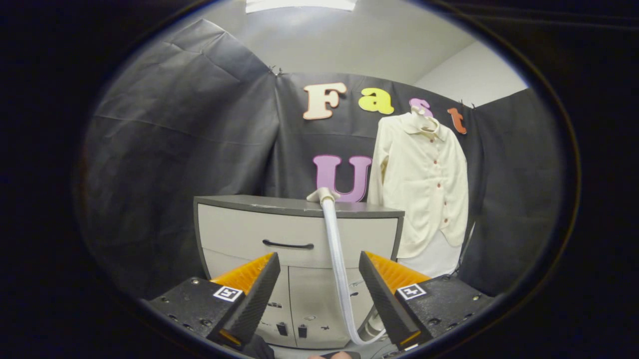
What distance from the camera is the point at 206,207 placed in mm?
329

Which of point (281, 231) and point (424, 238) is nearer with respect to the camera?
point (281, 231)

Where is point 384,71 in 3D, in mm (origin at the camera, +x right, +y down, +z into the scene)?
(930, -2016, 1759)

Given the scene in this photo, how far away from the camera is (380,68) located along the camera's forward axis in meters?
1.75

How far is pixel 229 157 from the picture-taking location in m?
0.59

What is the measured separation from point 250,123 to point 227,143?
189mm

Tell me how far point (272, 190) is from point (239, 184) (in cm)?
20.8

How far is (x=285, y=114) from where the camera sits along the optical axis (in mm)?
863

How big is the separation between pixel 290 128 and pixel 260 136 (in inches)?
8.19

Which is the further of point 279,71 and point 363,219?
point 279,71

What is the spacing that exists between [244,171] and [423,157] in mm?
725

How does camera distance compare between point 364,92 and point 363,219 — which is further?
point 364,92

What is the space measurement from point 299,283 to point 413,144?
2.075ft

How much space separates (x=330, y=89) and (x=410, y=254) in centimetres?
108.3

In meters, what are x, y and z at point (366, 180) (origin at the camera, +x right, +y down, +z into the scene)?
(0.232, -0.035, 0.852)

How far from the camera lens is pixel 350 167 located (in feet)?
2.83

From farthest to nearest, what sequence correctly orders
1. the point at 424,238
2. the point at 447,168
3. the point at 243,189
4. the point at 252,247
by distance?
the point at 243,189
the point at 447,168
the point at 424,238
the point at 252,247

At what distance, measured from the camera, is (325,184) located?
87.6 centimetres

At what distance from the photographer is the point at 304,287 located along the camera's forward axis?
0.33 m

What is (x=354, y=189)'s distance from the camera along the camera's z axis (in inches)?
33.69

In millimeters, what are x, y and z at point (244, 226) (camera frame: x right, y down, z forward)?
(-180, 105, 332)

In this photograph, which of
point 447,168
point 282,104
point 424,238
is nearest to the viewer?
point 424,238

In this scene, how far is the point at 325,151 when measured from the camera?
2.875ft
